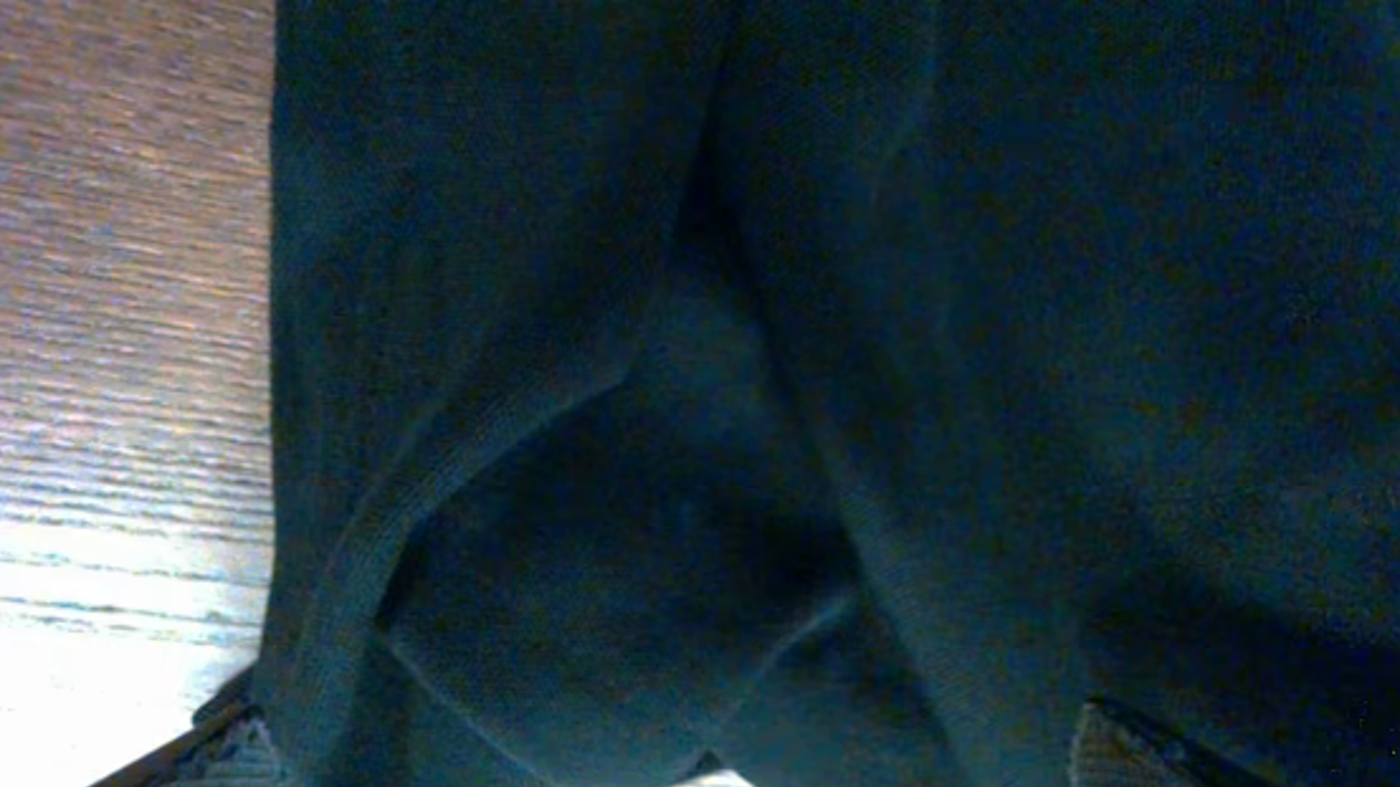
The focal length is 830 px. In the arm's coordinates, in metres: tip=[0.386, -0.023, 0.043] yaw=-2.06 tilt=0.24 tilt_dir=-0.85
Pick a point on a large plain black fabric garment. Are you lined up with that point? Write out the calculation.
Large plain black fabric garment: pixel (877, 342)
Spot straight below the gripper: (652, 588)
Error right in the picture ≈ 0.037 m
Error up in the picture ≈ 0.043 m
Picture right, in the arm's axes = (cos(yaw), sin(yaw)) = (cos(-2.06), sin(-2.06)) = (-0.470, -0.883)
Picture up, in the arm's axes = (-sin(yaw), cos(yaw)) = (0.883, -0.470)
Move = error right × picture right + error up × picture up = 0.037 × (-0.470, -0.883) + 0.043 × (0.883, -0.470) = (0.021, -0.053) m
New position = tip + move = (0.386, -0.023) + (0.021, -0.053) = (0.407, -0.076) m
Distance to move = √(0.021² + (-0.053)²) = 0.057 m
Lined up (within 0.02 m)? 0.057 ≥ 0.02, so no
